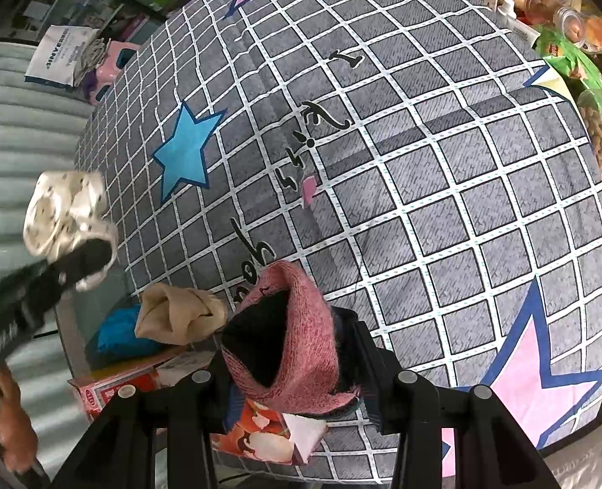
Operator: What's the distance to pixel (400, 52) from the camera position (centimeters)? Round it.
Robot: 16 centimeters.
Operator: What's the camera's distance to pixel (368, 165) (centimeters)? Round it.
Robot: Around 18 centimeters.
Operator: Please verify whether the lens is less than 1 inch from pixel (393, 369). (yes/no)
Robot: no
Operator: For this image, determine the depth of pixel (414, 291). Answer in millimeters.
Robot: The camera is 169 millimeters from pixel (414, 291).
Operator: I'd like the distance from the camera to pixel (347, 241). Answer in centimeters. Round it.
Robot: Somewhere near 19 centimeters.
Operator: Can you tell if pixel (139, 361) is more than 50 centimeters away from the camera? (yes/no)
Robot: no
